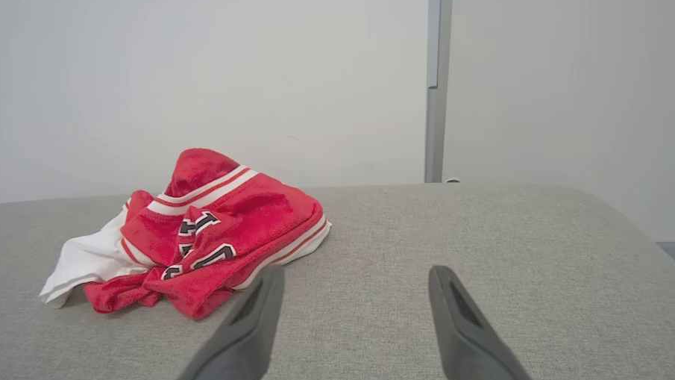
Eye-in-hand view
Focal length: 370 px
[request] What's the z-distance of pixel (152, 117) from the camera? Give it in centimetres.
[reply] 69.9 cm.
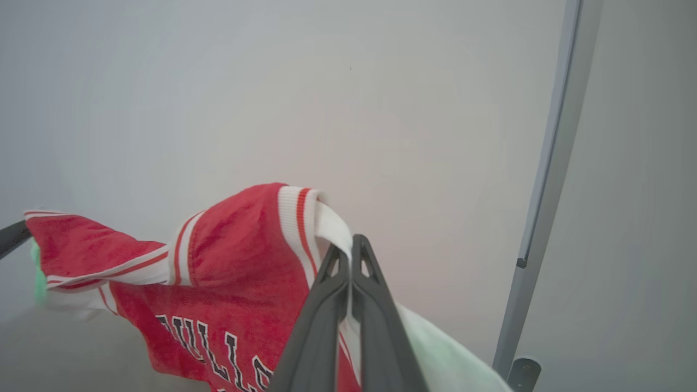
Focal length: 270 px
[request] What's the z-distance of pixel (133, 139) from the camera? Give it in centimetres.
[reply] 48.7 cm.
